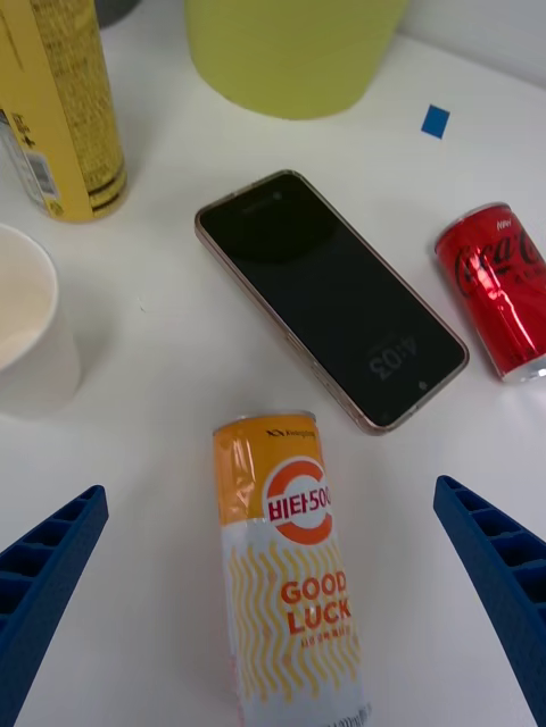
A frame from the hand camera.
the dark smartphone at pixel (328, 298) span ... 6.4 in
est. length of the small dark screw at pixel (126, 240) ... No small dark screw in view
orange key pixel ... Not in frame
orange-yellow can pixel ... (287, 558)
